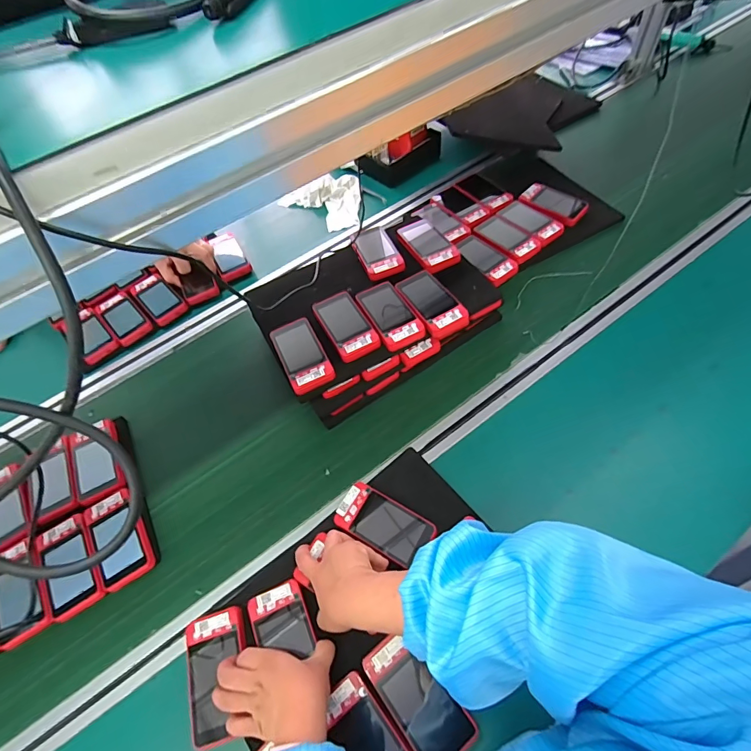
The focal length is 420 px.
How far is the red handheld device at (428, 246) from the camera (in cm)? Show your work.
Opposite edges: (409, 223), (448, 267)
Real size ≈ 10.0 cm
Size in pixels = sqrt((448 - 409)^2 + (267 - 223)^2) = 59 px
Distance from the camera = focal length * real size / size in pixels = 420 * 10.0 / 59 = 71.2 cm
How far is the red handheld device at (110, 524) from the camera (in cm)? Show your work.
Opposite edges: (108, 496), (135, 580)
Real size ≈ 12.0 cm
Size in pixels = sqrt((135 - 108)^2 + (580 - 496)^2) = 88 px
Distance from the camera = focal length * real size / size in pixels = 420 * 12.0 / 88 = 57.3 cm
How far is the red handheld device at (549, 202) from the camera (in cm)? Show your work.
Opposite edges: (528, 187), (582, 217)
Real size ≈ 12.1 cm
Size in pixels = sqrt((582 - 528)^2 + (217 - 187)^2) = 62 px
Distance from the camera = focal length * real size / size in pixels = 420 * 12.1 / 62 = 82.0 cm
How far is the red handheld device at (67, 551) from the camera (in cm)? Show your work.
Opposite edges: (58, 523), (80, 612)
Real size ≈ 12.1 cm
Size in pixels = sqrt((80 - 58)^2 + (612 - 523)^2) = 92 px
Distance from the camera = focal length * real size / size in pixels = 420 * 12.1 / 92 = 55.2 cm
